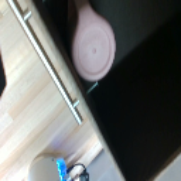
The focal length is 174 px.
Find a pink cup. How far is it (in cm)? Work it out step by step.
Pixel: (93, 44)
Opposite edges: (72, 42), (115, 42)
Apparent span = 115 - 72 = 43 px
Real span ≈ 6.8 cm
Depth = focal length × real span / apparent span = 174 × 6.8 / 43 = 27.5 cm
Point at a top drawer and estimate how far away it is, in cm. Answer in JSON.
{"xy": [142, 106], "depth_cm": 36.2}
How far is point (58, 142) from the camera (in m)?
0.735
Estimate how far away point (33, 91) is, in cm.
62.9
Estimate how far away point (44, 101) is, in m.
0.655
